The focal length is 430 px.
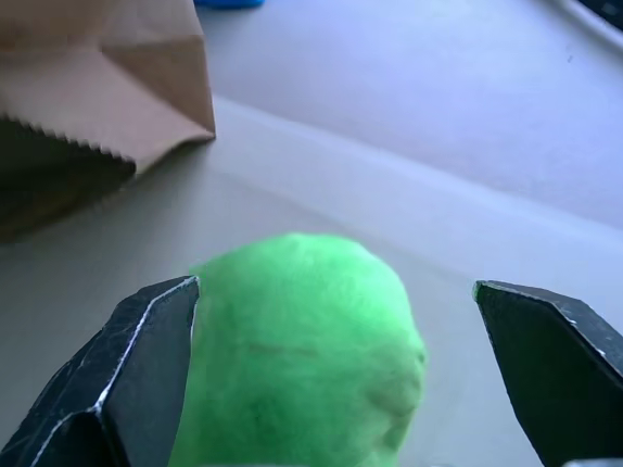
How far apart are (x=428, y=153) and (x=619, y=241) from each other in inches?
3.51

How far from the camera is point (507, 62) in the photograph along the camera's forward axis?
25.6 centimetres

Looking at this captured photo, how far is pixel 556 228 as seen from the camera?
182 mm

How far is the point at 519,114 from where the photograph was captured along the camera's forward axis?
0.229m

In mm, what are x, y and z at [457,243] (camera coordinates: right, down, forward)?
(60, 4, 178)

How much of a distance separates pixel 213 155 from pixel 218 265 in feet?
0.344

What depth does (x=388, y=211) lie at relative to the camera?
7.51 inches

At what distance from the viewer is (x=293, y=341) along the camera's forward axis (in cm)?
10.2

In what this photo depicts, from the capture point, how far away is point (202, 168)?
0.211m

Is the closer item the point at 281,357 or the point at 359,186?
the point at 281,357

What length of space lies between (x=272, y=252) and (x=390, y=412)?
0.053 metres

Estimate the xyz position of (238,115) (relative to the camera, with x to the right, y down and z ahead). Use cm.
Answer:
(-4.0, -6.4, 23.5)

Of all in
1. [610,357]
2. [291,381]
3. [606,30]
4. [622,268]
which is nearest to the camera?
[610,357]

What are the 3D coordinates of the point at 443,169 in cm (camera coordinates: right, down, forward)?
(6.3, -3.0, 20.6)

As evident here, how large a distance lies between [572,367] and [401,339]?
4.8 cm

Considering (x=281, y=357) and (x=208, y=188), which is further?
(x=208, y=188)

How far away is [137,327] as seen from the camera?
0.069m

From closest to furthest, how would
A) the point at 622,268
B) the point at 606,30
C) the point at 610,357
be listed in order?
the point at 610,357
the point at 622,268
the point at 606,30

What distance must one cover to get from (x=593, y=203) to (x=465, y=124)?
0.235 feet

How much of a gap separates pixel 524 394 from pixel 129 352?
7.3 centimetres

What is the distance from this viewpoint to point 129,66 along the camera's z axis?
0.617ft

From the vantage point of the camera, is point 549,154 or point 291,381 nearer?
point 291,381

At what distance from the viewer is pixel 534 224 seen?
184 millimetres
